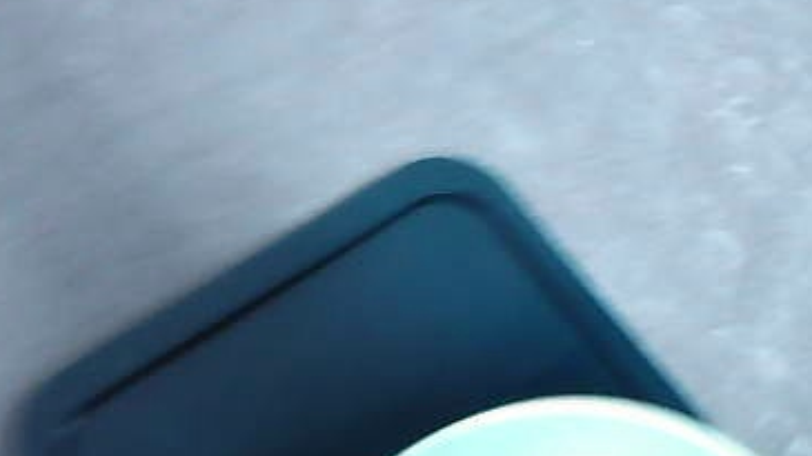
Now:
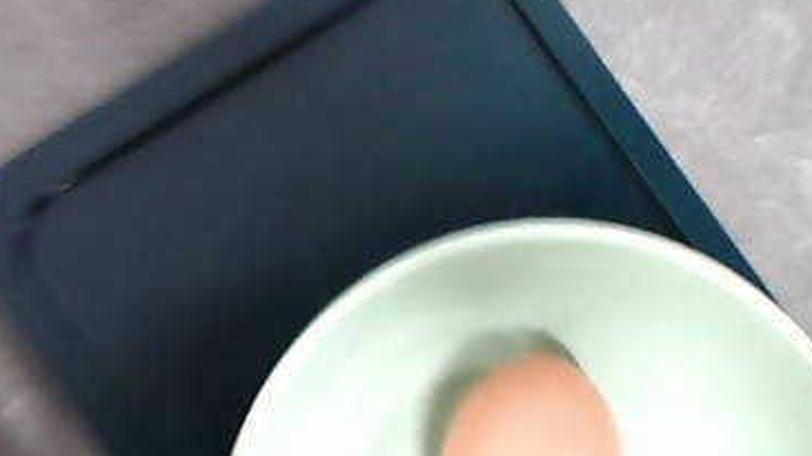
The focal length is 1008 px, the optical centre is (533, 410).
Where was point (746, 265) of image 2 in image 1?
hidden
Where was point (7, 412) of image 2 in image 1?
out of view
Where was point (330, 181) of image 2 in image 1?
[344, 381]
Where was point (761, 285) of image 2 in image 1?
out of view
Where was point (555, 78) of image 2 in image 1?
[537, 289]
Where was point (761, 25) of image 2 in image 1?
[709, 241]
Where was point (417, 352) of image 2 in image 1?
out of view
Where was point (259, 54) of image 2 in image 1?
[280, 277]
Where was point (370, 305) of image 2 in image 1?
out of view
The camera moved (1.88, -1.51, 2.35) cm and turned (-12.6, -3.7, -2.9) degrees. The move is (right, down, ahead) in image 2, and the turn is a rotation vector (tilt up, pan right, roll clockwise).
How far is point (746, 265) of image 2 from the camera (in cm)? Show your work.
Match in image 1: hidden, so can't triangulate
Depth by eye ≈ 27.1 cm
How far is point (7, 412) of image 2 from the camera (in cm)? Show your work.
Match in image 1: out of view, so can't triangulate
Depth by eye ≈ 25.3 cm
